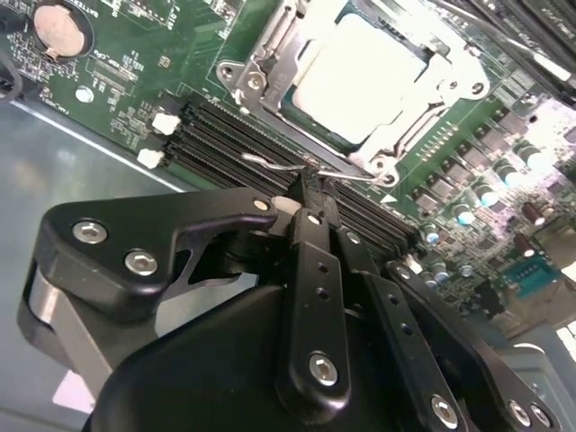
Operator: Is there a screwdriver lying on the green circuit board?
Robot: No, there's no screwdriver on the board.
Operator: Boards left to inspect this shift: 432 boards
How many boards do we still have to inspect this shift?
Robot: 432 boards
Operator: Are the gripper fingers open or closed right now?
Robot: The fingers look closed or nearly closed at the tips.
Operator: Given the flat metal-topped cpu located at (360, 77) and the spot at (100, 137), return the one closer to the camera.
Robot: The flat metal-topped cpu located at (360, 77), I think.
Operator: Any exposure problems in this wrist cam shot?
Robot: Yes, the shiny square chip top is blown out to near white.
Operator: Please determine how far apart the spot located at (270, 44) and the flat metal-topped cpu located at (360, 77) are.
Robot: 4 cm
